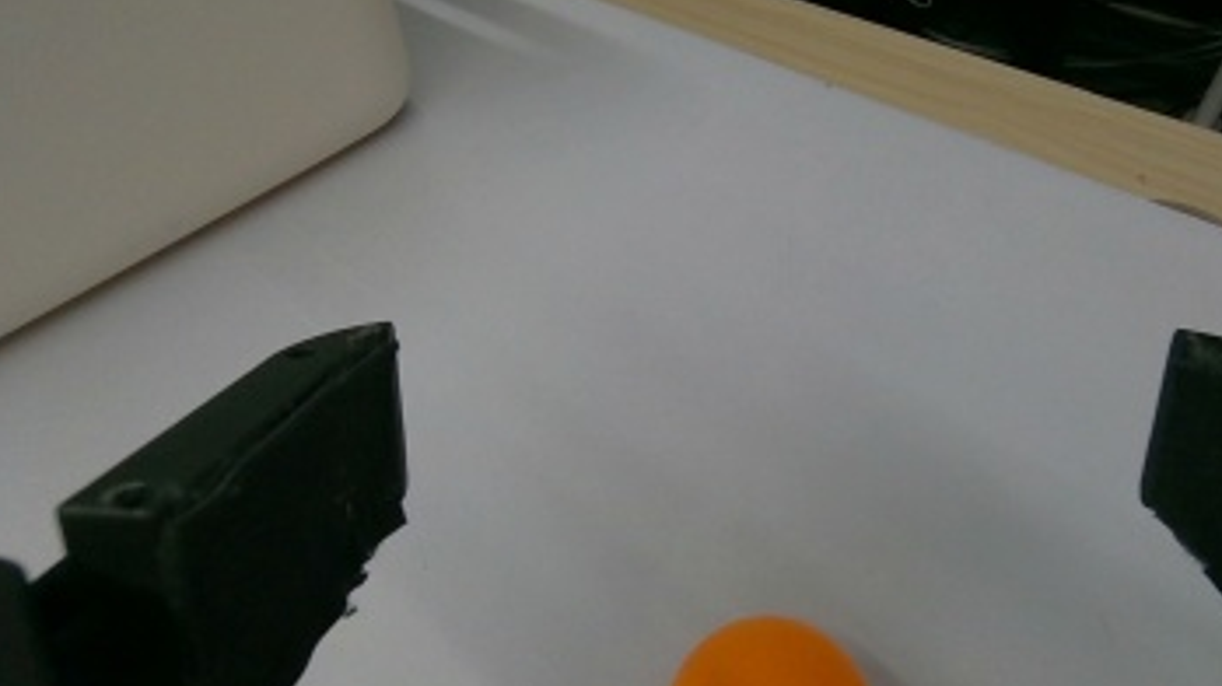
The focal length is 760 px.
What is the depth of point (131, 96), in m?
0.228
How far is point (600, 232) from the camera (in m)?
0.269
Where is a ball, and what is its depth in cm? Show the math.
Position in the image: (772, 670)
Edges: (684, 663), (852, 663)
Apparent size = 852 − 684 = 168 px
Physical size ≈ 3.1 cm
Depth = focal length × physical size ÷ apparent size = 760 × 3.1 ÷ 168 = 14.0 cm
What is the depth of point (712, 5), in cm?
43.3
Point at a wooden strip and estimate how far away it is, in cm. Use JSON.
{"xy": [1006, 96], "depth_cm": 35.9}
